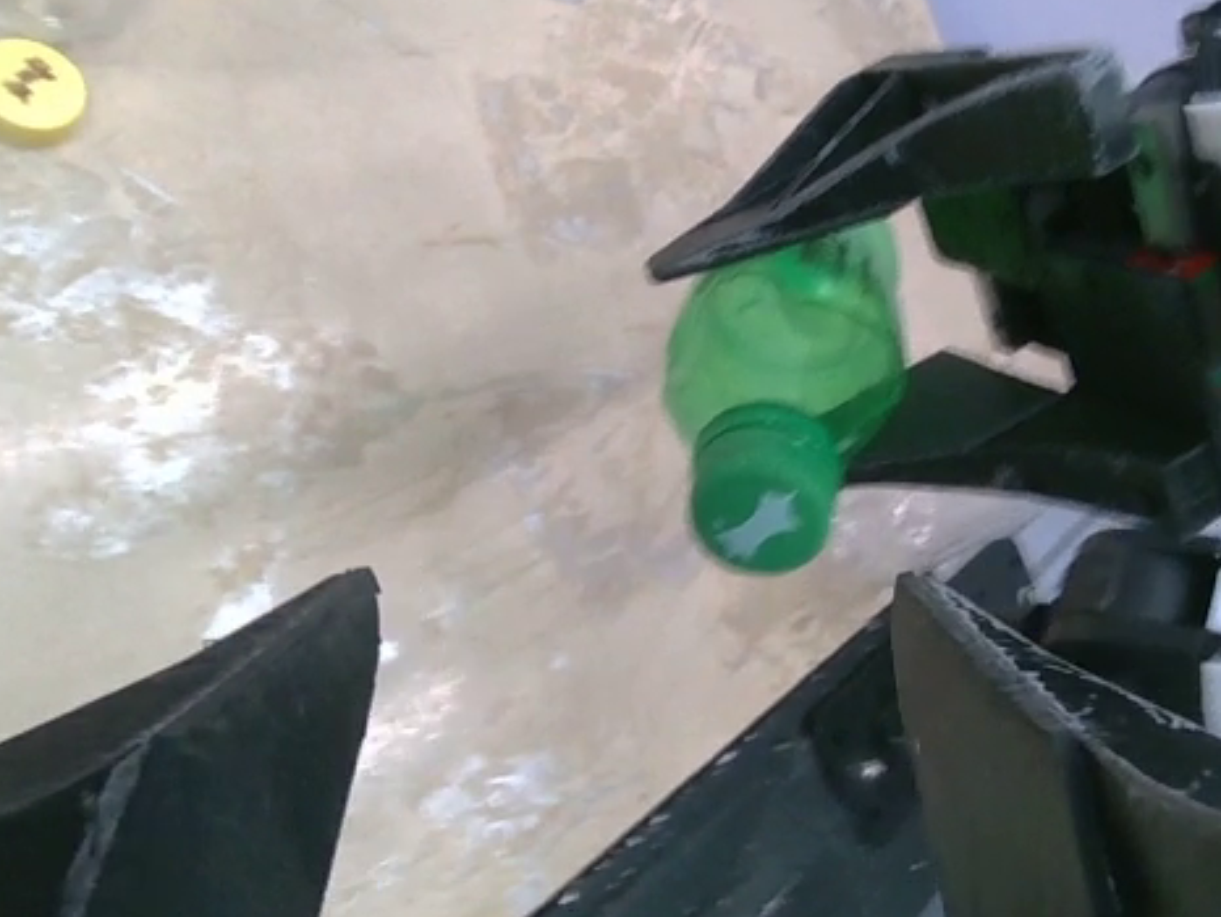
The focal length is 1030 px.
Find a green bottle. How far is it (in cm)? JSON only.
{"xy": [784, 355], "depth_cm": 22.9}
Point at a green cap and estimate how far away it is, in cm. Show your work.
Location: (766, 465)
Endpoints: (760, 572), (772, 405)
Size in the image = √((772 - 760)² + (572 - 405)²) = 167 px
True size ≈ 3.4 cm
Depth = focal length · true size / size in the image = 1030 · 3.4 / 167 = 21.0 cm
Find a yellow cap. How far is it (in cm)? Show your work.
Location: (27, 90)
Endpoints: (27, 40), (27, 142)
Size in the image = 142 - 40 = 102 px
True size ≈ 3.1 cm
Depth = focal length · true size / size in the image = 1030 · 3.1 / 102 = 31.3 cm
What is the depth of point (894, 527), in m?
0.457
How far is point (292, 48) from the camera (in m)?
0.371
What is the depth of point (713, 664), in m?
0.436
